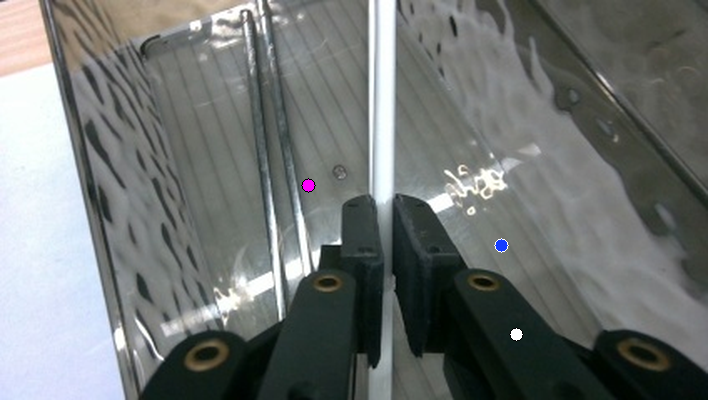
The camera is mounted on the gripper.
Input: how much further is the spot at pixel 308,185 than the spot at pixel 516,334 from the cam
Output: Approximately 123 mm
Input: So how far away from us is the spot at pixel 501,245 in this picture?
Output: Approximately 167 mm
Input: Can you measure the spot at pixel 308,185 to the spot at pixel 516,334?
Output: Approximately 135 mm
